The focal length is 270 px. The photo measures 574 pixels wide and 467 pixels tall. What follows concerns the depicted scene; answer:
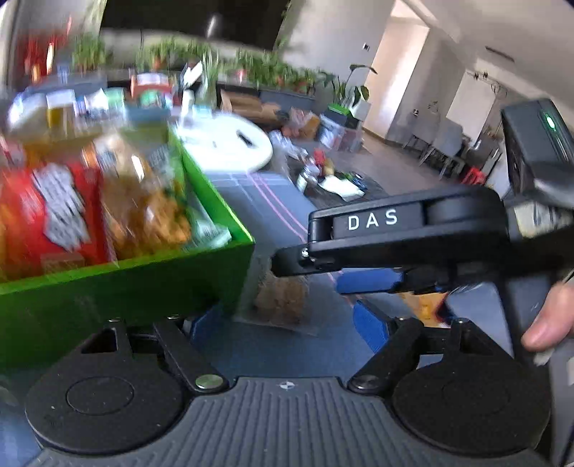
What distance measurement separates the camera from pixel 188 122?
712 mm

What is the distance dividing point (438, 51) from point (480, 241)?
4.493 meters

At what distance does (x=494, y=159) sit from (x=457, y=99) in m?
1.315

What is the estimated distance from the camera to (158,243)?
12.5 cm

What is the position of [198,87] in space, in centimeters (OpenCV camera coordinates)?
(-32.4, -55.7, 83.4)

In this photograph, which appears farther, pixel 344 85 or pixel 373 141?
pixel 373 141

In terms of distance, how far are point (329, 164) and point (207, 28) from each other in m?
1.718

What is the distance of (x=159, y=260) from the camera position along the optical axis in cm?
9.8

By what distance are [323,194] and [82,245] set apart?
0.703 meters

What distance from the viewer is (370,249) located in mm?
94

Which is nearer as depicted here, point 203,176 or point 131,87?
point 203,176

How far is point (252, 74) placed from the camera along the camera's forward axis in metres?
1.878

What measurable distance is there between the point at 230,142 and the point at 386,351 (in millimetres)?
678

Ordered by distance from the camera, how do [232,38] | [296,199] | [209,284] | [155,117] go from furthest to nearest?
[232,38] → [155,117] → [296,199] → [209,284]

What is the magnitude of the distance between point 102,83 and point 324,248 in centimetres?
202.3

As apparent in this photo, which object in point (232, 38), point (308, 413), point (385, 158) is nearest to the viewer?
point (308, 413)

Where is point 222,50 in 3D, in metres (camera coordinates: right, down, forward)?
(-0.512, -1.529, 1.728)

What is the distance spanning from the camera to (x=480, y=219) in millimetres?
69

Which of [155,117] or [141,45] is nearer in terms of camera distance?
[155,117]

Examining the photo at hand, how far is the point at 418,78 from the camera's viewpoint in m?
2.991

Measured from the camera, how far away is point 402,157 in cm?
327.2

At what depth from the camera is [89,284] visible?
8.2 centimetres

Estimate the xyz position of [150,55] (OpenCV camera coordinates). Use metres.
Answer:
(-0.950, -1.289, 1.365)
